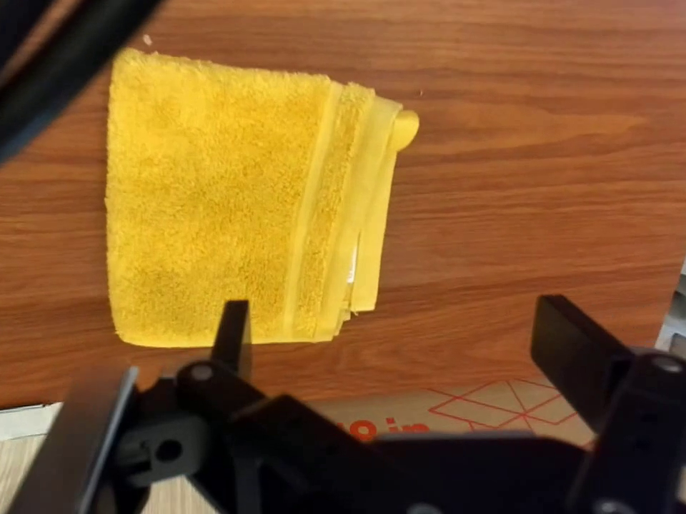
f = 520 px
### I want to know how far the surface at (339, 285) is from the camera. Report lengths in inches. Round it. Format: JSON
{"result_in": 14}

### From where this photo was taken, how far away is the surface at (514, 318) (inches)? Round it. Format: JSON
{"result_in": 17}

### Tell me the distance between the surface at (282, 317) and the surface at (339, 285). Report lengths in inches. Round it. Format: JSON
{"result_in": 2}

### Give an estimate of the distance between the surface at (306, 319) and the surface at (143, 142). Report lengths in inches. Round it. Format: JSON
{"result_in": 6}

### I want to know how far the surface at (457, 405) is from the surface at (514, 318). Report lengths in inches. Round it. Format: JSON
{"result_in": 3}

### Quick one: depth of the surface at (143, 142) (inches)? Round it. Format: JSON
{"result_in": 12}

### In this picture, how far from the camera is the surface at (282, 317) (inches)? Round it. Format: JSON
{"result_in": 14}

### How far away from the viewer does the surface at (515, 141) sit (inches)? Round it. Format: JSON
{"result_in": 15}

